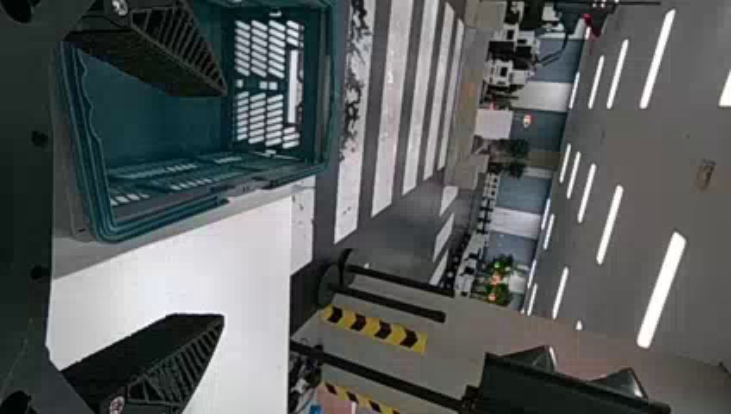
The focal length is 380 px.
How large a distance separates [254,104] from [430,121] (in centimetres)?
457.2

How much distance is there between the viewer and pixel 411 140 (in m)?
4.161

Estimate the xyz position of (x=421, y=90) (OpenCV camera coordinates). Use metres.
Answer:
(0.621, -1.277, 4.158)

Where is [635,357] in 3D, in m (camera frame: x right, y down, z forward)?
(1.851, 1.050, 2.542)

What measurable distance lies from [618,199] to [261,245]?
6.358 metres

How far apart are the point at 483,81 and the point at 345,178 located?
6.795 meters

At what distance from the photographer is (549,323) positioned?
2.899 m

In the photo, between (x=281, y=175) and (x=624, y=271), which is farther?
(x=624, y=271)

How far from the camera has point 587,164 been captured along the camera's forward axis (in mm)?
8435

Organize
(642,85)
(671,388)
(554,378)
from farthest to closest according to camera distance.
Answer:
(642,85) > (671,388) > (554,378)

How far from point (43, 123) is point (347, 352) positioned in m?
2.894

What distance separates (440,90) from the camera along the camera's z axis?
5.066 m

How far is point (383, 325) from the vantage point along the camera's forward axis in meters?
2.617

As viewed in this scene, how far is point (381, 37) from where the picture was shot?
286.5cm

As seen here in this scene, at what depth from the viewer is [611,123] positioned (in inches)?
275.69

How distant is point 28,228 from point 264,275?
568mm

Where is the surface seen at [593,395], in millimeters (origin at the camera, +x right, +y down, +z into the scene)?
(951, 796, 1543)

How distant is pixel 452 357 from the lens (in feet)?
8.124

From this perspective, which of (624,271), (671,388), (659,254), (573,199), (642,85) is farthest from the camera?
(573,199)

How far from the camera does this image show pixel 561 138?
13.412m

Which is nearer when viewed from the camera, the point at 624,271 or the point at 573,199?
the point at 624,271

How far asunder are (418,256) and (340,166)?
3378 millimetres
